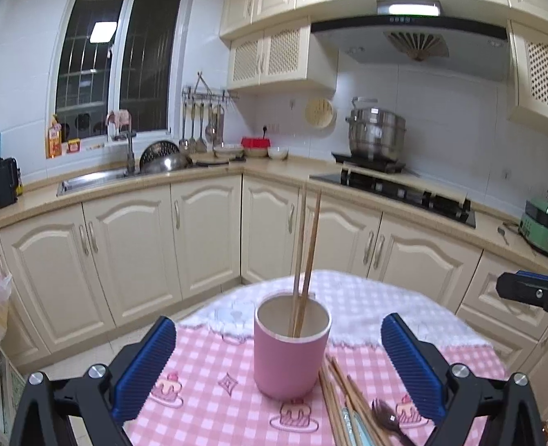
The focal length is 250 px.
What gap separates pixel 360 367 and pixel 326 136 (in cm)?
153.9

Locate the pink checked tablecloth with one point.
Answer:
[213, 422]

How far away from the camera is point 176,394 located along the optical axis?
23.4 centimetres

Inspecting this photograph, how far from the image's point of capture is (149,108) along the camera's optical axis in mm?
1453

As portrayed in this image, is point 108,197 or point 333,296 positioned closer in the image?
point 333,296

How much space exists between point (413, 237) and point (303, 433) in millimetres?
777

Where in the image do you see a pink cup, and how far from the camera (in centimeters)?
(289,353), 21.4 centimeters

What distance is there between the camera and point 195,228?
126.6cm

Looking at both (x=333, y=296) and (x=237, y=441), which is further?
(x=333, y=296)

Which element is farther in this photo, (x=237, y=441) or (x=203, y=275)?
(x=203, y=275)

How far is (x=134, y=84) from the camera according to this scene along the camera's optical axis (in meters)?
1.305

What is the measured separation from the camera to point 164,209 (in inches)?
43.53

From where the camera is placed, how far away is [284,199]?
3.963 ft

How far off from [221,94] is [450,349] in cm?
196.8

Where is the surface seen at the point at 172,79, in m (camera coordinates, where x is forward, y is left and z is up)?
(1.465, 0.706, 1.025)

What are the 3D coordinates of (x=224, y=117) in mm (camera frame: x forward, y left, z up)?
(1801, 381, 822)

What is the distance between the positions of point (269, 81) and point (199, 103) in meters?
0.539

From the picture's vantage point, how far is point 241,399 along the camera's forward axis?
0.240 m

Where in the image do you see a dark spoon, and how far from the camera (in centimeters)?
(388, 415), 20.9 centimeters

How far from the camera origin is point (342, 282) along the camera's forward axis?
490 millimetres
